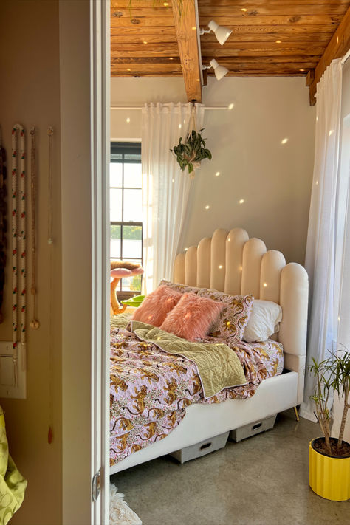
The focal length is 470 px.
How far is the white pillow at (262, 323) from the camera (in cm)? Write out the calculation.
Opposite edges: (270, 301), (257, 342)
Actual size ≈ 31.8 cm
Apparent size = √((270 − 257)² + (342 − 301)²) = 43 px
Depth = focal length × actual size ÷ apparent size = 470 × 31.8 ÷ 43 = 347.6 cm
